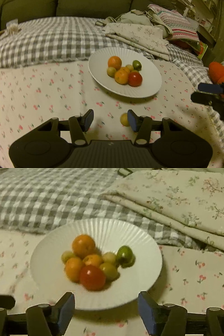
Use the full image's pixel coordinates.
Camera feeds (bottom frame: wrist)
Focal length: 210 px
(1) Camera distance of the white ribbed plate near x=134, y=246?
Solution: 36.3 cm
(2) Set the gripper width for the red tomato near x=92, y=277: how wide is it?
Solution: 3.8 cm
